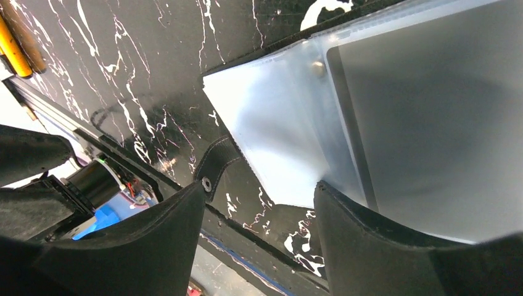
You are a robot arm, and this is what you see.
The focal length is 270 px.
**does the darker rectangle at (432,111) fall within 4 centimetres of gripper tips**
No.

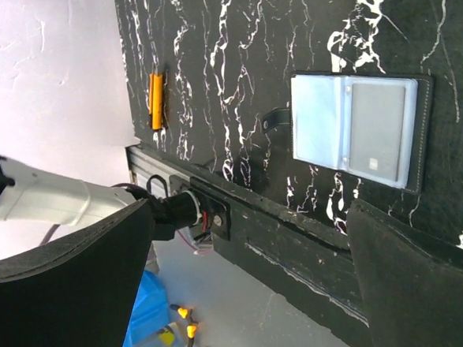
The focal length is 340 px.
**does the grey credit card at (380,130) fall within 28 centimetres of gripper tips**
Yes.

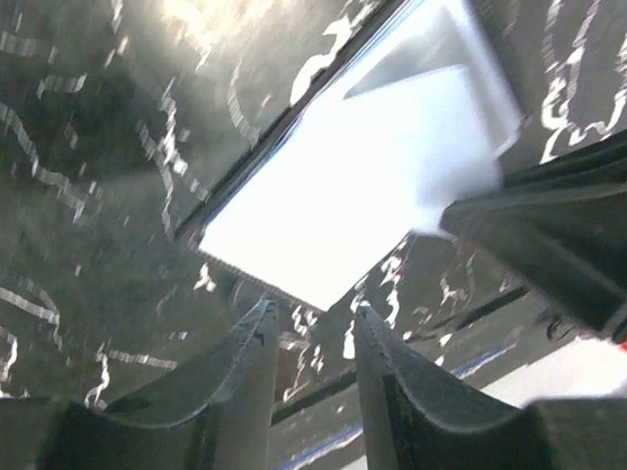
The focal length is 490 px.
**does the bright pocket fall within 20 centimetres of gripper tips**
Yes.

